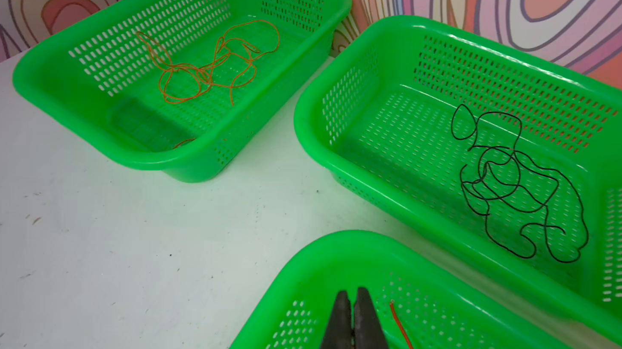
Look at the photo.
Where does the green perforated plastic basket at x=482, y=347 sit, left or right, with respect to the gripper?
right
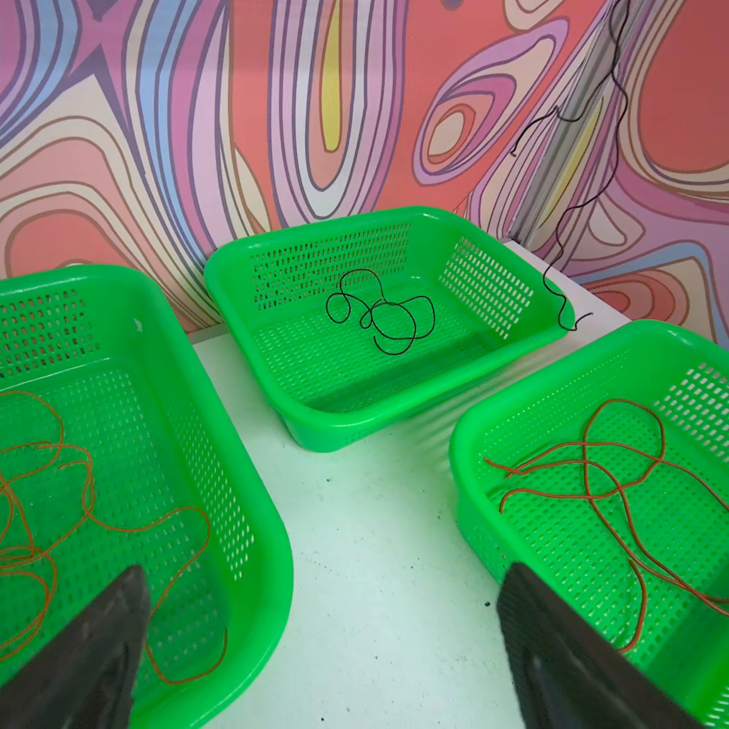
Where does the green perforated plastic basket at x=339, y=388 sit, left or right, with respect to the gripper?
right
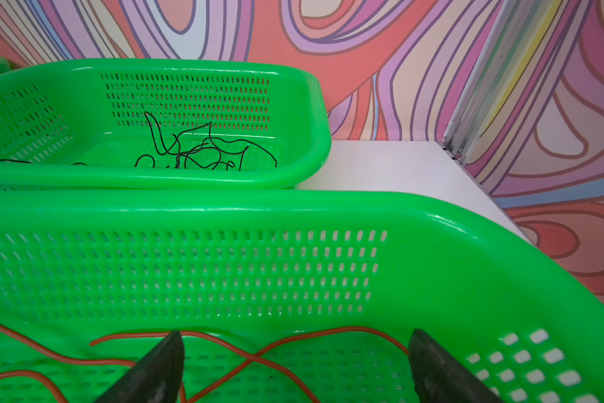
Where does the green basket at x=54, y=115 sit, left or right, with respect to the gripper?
left
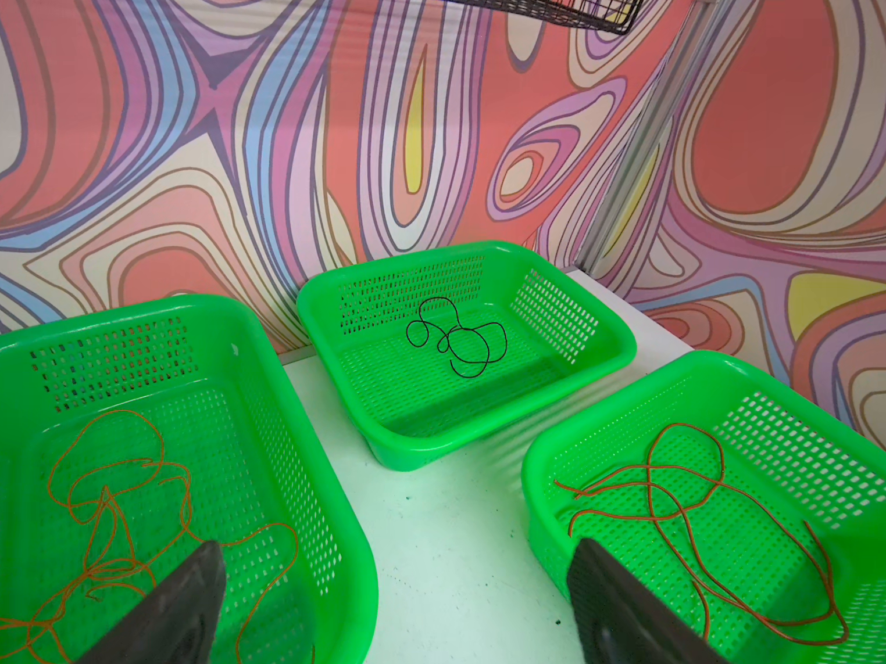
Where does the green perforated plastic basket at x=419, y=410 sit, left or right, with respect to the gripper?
right
